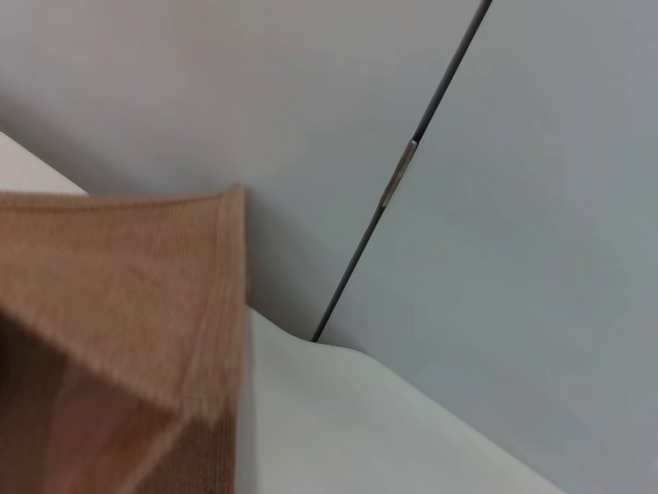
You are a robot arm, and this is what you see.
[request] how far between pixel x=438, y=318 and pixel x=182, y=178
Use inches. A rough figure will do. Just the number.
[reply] 8
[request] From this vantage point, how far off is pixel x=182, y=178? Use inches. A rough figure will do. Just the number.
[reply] 17
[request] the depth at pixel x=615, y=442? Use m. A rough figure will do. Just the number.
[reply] 0.35
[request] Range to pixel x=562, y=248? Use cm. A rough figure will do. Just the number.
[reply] 30
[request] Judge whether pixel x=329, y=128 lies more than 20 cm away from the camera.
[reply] Yes
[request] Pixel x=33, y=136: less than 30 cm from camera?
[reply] No
